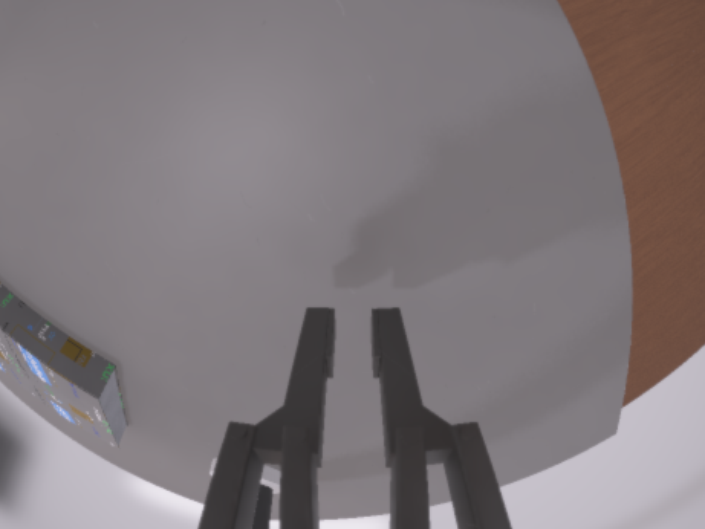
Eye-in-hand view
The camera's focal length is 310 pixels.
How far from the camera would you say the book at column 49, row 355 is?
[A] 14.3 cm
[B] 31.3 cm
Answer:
[A] 14.3 cm
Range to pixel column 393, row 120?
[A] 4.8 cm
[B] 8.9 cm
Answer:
[B] 8.9 cm
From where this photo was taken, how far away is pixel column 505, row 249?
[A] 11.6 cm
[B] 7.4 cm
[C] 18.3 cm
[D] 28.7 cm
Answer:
[A] 11.6 cm
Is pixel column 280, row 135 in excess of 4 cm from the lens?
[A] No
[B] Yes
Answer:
[B] Yes
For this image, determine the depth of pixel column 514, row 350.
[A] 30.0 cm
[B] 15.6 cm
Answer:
[B] 15.6 cm
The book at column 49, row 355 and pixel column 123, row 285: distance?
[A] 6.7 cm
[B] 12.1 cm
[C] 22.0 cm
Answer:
[B] 12.1 cm
